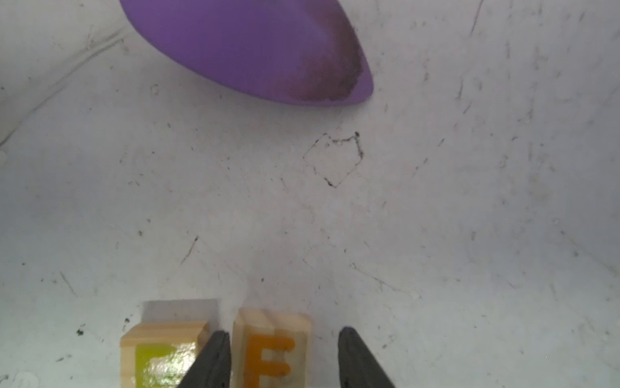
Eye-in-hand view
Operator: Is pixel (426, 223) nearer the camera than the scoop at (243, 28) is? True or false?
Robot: False
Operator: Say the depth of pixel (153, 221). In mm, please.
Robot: About 112 mm from the camera.
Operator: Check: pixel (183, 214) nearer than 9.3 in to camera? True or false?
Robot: True
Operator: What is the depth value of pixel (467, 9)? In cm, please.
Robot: The camera is 12.5 cm from pixel (467, 9).
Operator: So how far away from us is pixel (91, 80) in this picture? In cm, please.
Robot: It's about 11.1 cm away.
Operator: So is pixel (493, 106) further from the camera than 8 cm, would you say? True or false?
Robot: True
